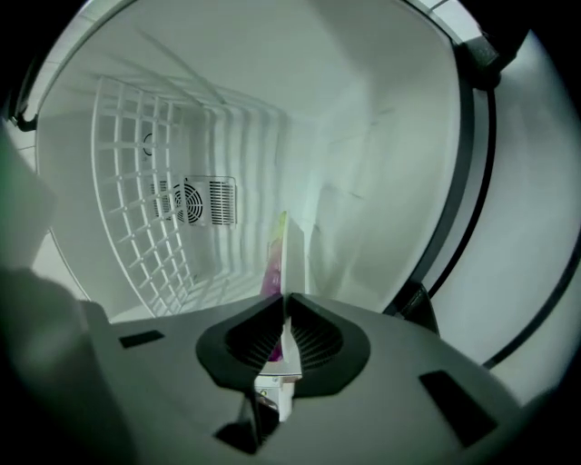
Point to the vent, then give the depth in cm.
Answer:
(194, 202), 26.3 cm

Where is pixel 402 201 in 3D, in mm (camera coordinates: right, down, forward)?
(78, -20, 78)

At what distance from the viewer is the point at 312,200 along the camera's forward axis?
0.28 meters

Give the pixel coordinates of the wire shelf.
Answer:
[153, 201]

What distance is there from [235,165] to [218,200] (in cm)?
8.4

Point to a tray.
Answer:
(294,260)

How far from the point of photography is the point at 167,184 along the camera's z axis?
0.625 feet

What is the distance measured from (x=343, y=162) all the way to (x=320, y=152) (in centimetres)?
9.4

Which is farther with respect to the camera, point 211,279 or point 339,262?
point 211,279

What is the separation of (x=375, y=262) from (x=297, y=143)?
0.25 m

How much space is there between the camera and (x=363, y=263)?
0.12 meters

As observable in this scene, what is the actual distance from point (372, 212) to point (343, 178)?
7.5 cm

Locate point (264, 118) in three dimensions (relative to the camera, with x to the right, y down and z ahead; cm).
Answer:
(-4.9, -21.4, 21.8)

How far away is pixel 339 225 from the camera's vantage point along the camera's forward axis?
0.17 metres

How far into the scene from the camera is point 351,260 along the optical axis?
0.14 m

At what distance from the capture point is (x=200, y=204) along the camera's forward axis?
269mm

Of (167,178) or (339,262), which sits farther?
(167,178)

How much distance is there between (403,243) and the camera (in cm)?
7.8

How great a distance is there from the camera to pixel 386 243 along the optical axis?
0.304 ft

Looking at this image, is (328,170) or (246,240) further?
(246,240)
